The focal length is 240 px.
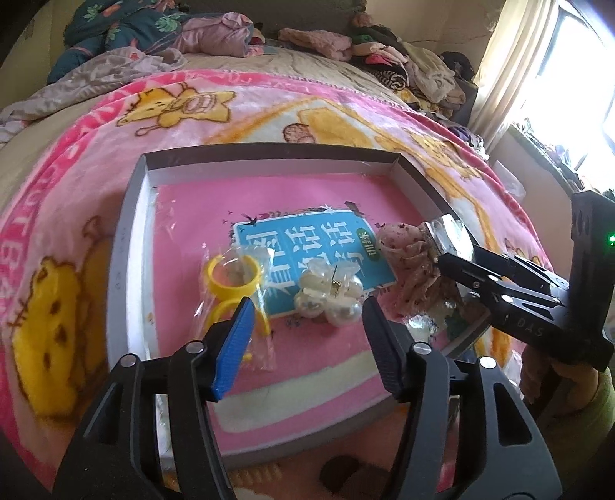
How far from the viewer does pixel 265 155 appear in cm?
21.9

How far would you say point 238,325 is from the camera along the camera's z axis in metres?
0.091

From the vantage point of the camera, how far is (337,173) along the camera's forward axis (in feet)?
0.872

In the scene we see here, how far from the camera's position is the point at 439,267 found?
6.69 inches

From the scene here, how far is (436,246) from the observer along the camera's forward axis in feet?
0.589

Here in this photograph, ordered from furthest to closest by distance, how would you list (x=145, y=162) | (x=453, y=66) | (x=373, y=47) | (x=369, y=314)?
1. (x=453, y=66)
2. (x=373, y=47)
3. (x=145, y=162)
4. (x=369, y=314)

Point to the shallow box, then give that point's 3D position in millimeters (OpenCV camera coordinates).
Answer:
(269, 156), at (-37, -88, 221)

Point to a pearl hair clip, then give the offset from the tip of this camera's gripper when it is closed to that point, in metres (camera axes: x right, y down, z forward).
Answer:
(329, 292), offset (0.014, -0.007, 0.008)

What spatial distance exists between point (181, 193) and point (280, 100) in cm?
31.6

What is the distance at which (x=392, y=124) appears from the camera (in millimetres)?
487

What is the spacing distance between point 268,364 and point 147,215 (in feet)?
0.502

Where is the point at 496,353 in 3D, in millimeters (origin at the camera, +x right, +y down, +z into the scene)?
(202, 115, 172)

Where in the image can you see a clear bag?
(235, 277)

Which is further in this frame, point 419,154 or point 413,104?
point 413,104

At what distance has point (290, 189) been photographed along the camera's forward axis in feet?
0.755

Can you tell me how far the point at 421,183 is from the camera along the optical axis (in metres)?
0.262

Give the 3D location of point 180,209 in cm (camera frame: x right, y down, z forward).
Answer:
(-10.8, -3.0, 18.0)

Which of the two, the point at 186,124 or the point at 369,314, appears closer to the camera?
the point at 369,314

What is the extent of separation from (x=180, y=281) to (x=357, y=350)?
5.09 inches

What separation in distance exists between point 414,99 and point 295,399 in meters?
1.772
